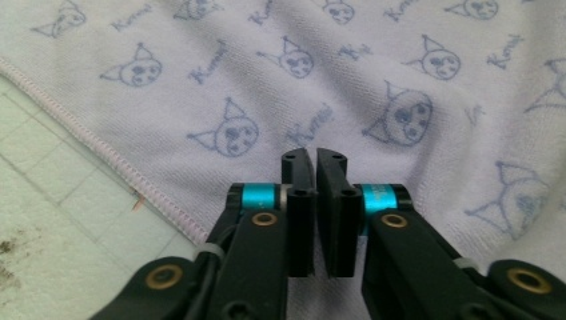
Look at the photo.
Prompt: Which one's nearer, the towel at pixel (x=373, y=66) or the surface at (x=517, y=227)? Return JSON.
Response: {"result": "surface at (x=517, y=227)"}

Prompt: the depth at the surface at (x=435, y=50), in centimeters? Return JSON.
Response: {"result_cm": 15}

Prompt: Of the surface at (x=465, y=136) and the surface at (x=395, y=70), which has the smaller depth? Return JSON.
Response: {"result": "surface at (x=465, y=136)"}

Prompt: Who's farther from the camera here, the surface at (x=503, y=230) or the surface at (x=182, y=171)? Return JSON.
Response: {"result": "surface at (x=182, y=171)"}

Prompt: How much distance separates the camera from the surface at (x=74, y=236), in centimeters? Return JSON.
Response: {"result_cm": 11}

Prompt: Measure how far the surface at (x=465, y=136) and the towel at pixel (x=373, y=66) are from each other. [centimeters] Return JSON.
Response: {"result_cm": 5}

